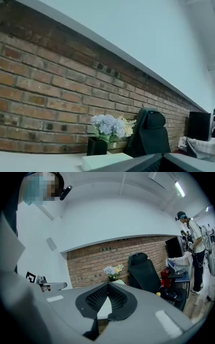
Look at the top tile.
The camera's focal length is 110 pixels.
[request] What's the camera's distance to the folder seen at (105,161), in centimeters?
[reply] That's 46.3 centimeters.
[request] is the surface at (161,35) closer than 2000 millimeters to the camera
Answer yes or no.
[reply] yes
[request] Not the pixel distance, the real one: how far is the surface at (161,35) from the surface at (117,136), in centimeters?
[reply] Looks like 97.9 centimeters.
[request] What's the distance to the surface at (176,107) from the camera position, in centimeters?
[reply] It's about 134.3 centimeters away.
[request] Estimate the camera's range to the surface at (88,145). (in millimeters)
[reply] 630 millimeters, roughly.
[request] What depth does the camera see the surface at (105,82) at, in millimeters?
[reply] It's roughly 799 millimeters from the lens.
